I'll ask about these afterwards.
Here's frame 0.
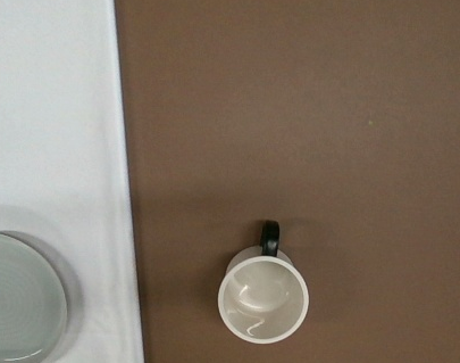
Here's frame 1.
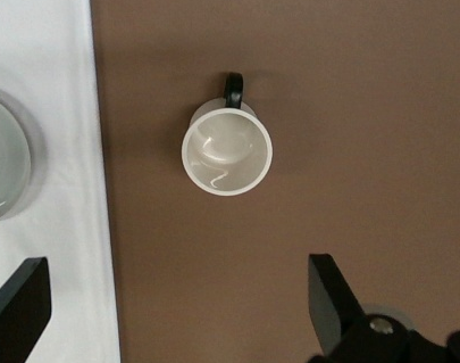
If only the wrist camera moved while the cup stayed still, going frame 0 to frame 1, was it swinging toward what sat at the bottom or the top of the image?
the bottom
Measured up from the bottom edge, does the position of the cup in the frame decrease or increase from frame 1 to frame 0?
decrease
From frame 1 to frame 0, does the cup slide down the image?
yes
